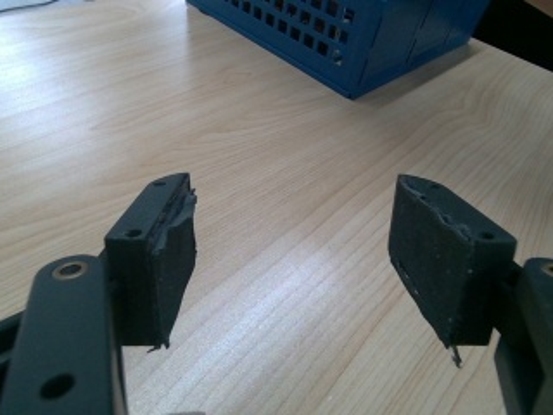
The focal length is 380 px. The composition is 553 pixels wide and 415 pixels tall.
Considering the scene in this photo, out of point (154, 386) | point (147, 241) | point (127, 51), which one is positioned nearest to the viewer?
point (147, 241)

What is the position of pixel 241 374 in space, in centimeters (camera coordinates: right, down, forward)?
(-1.7, 7.7, 17.3)

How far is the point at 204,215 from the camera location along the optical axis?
9.19 inches

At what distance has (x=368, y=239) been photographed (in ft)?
0.783

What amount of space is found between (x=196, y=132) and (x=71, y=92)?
110 mm

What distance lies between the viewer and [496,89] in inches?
15.87

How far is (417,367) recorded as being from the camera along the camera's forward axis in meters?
0.187

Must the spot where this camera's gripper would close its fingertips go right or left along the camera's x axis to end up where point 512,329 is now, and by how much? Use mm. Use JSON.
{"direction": "right", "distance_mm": 38}

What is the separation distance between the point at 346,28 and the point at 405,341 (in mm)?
253

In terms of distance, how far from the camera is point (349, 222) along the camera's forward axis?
24.7 cm

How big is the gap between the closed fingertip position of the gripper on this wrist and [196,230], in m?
0.127

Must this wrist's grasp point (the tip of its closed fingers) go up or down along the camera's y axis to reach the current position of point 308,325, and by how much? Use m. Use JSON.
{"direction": "down", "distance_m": 0.059}

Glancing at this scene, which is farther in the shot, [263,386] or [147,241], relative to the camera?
[263,386]

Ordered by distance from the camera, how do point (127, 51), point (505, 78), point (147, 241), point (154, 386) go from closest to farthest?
point (147, 241) < point (154, 386) < point (127, 51) < point (505, 78)

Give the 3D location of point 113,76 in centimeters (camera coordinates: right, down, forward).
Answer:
(-14.1, -11.3, 32.0)

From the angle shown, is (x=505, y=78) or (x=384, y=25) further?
(x=505, y=78)

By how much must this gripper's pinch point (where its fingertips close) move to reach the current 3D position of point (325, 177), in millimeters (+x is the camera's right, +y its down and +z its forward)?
(28, -24, 161)

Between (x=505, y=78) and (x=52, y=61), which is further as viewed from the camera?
(x=505, y=78)

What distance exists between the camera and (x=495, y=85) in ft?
1.341

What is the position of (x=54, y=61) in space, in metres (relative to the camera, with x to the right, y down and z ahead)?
(-0.196, -0.129, 0.325)

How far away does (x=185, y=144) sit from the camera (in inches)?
10.85

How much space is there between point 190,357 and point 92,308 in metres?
0.125

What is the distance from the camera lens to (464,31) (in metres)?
0.447

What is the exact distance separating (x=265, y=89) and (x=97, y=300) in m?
0.304

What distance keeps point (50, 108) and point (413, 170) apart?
0.283m

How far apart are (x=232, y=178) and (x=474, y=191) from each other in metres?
0.182

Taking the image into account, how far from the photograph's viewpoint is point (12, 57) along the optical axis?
31.9 cm
